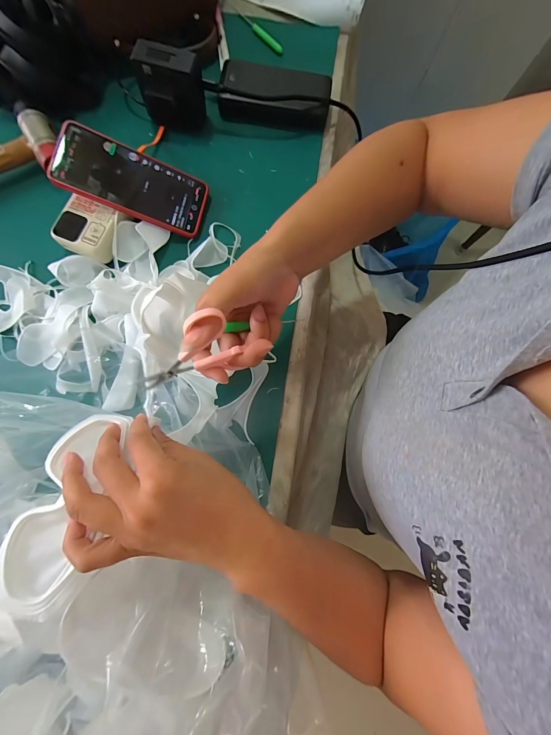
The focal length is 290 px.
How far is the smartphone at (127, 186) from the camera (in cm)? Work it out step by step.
Edges: (54, 148), (204, 213)
True size across the view ≈ 20.0 cm
Size in pixels = √((204 − 54)² + (213 − 148)²) = 163 px
Distance from the camera = focal length × true size ÷ size in pixels = 290 × 20.0 ÷ 163 = 35.6 cm
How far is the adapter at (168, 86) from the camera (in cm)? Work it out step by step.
Edges: (161, 43), (186, 133)
True size across the view ≈ 12.0 cm
Size in pixels = √((186 − 161)² + (133 − 43)²) = 93 px
Distance from the camera = focal length × true size ÷ size in pixels = 290 × 12.0 ÷ 93 = 37.4 cm
